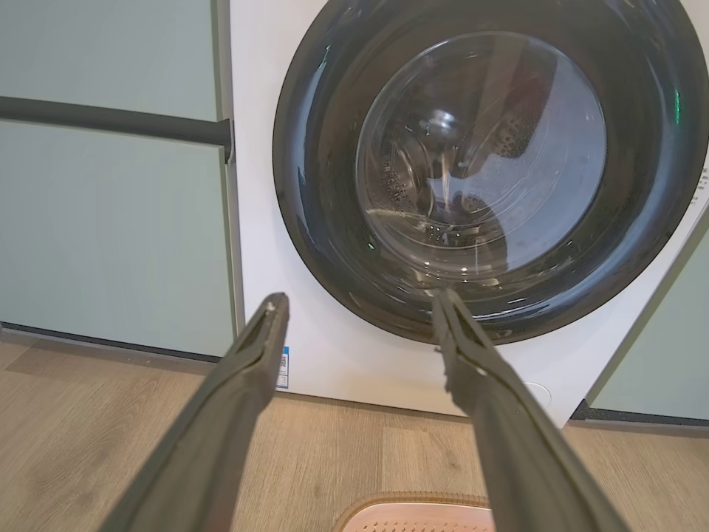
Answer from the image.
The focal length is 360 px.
Question: In this picture, how far from the camera is the spot at (262, 53)? A rough figure will do.
Answer: Roughly 39 cm

Question: In this picture, how far from the camera is the spot at (616, 74)? A rough figure will do.
Answer: Roughly 35 cm

Question: In this picture, how far from the camera is the spot at (68, 345)? A rough figure will do.
Answer: Roughly 78 cm

Question: In this picture, how far from the camera is the spot at (422, 258)? A rough figure will do.
Answer: Roughly 51 cm

Question: In this picture, how far from the camera is the spot at (168, 250)? A rough figure will do.
Answer: Roughly 55 cm

Question: In this picture, how far from the camera is the spot at (646, 185)? A rough figure will do.
Answer: Roughly 39 cm

Question: Give me the range from the camera to the spot at (269, 70). A rough figure will do.
Answer: Roughly 39 cm

